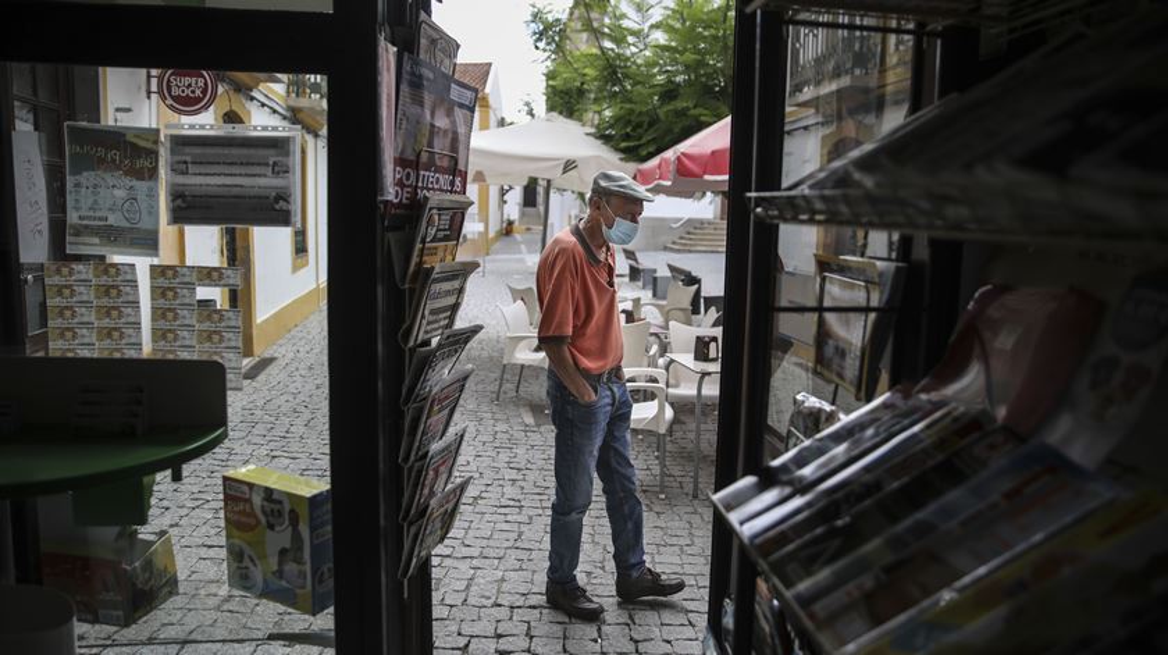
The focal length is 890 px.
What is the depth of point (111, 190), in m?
2.35
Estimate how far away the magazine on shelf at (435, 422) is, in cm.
263.1
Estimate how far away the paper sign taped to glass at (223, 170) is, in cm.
237.1
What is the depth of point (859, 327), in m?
1.88
